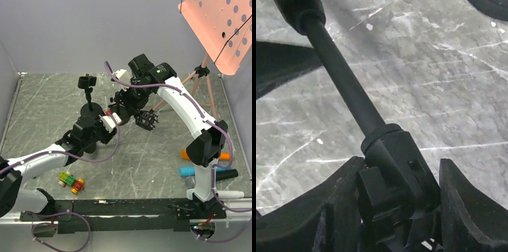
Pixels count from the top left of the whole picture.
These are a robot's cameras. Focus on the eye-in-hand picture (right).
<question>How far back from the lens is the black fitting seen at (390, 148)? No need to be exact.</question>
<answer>14 centimetres or so.</answer>
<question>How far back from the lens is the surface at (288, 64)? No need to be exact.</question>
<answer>21 centimetres or so.</answer>
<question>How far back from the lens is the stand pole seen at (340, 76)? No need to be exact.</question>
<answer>17 centimetres or so.</answer>
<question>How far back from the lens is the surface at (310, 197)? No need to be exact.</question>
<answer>10 centimetres or so.</answer>
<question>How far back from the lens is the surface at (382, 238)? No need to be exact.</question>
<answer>13 centimetres or so.</answer>
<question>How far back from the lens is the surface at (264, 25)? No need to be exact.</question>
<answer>36 centimetres or so.</answer>
